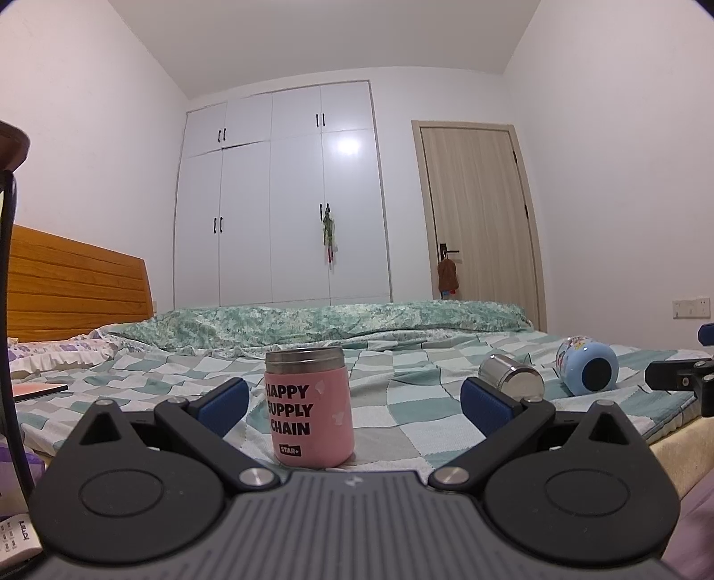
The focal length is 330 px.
- distant one of the surface at (454, 144), the surface at (458, 389): The surface at (454, 144)
- the surface at (619, 316) camera range: 5.0 ft
- the surface at (137, 248) distance to camera: 6.6 ft
